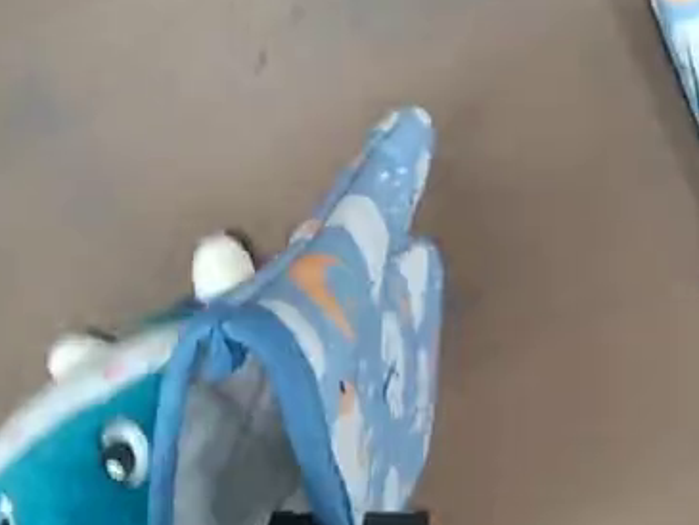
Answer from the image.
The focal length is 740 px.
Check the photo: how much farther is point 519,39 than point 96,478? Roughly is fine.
about 0.14 metres
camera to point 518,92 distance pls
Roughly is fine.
about 0.43 metres
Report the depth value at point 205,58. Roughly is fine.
about 0.42 metres
